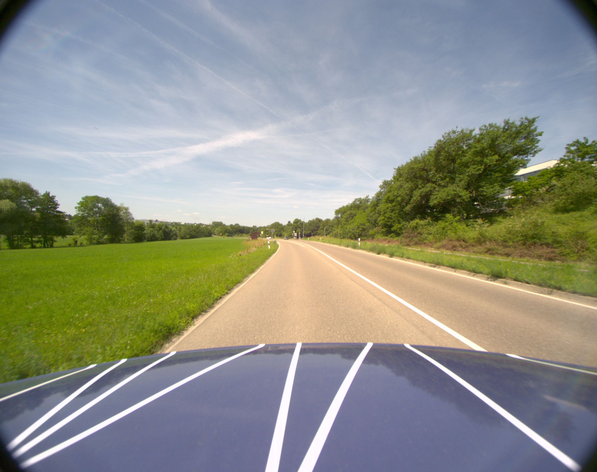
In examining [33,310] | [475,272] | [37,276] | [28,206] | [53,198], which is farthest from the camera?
[53,198]

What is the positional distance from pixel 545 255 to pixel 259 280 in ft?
41.7

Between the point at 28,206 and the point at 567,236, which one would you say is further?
the point at 28,206

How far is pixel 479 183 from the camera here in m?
20.1

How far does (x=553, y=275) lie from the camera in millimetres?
5437

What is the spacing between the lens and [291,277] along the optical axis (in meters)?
8.68

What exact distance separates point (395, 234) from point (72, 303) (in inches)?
1190

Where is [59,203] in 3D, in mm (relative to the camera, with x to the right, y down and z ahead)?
(-76048, -11135, 66505)

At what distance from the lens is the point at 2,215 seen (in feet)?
172

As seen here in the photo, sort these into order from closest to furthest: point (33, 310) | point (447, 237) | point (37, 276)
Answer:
point (33, 310) → point (37, 276) → point (447, 237)

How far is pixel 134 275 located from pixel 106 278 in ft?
3.37

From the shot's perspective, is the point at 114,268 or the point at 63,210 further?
the point at 63,210

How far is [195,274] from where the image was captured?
9.52 metres

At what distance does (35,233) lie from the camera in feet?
194

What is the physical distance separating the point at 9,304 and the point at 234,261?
10.3 metres

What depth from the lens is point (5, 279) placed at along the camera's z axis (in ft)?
33.1

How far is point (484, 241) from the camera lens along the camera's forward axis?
1333 centimetres

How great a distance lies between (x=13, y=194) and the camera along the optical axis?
55153mm

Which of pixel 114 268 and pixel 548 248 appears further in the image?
pixel 114 268

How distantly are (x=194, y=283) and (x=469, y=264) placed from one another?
11.1m

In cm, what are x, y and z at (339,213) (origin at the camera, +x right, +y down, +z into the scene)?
(1334, -842, 7036)

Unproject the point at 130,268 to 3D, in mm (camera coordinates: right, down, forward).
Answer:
(-11120, 1942, 13735)

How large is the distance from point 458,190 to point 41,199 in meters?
101
